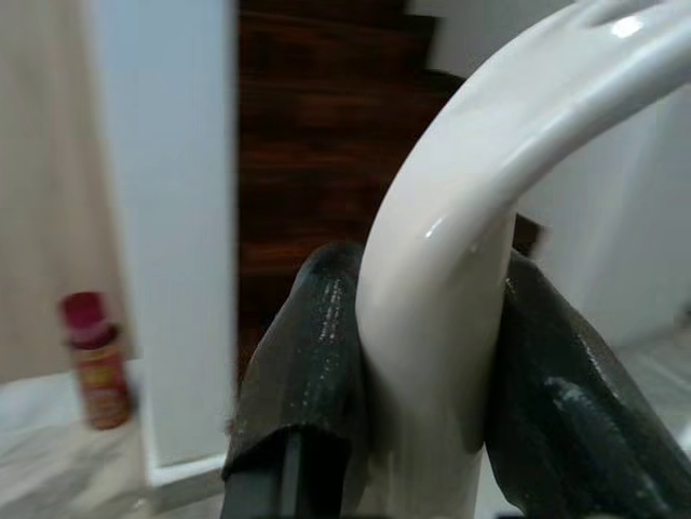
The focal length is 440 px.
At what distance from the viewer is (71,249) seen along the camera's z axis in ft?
3.051

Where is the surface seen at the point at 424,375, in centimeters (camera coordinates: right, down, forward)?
(1.1, 1.7, 6.1)

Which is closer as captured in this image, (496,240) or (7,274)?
(496,240)

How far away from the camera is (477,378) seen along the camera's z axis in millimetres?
65

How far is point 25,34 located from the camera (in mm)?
789

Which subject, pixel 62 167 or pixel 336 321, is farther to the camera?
pixel 62 167

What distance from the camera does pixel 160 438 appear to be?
779mm

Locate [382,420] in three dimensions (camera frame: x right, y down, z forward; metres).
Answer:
(0.005, 0.024, 0.064)

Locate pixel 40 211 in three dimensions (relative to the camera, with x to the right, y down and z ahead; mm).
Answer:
(-612, -87, 873)

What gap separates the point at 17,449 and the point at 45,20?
0.837m

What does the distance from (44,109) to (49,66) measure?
7.9 centimetres

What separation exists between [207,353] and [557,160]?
77.7 cm

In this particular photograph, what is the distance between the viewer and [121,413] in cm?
94.6

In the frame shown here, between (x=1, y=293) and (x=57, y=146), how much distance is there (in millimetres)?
341

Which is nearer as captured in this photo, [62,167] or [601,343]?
[601,343]

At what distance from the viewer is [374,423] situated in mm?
64

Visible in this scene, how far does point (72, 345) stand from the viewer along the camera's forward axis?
82.9cm

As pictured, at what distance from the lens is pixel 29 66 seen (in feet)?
2.625

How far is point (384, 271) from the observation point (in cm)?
5.6

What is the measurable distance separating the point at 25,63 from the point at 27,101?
6.5cm
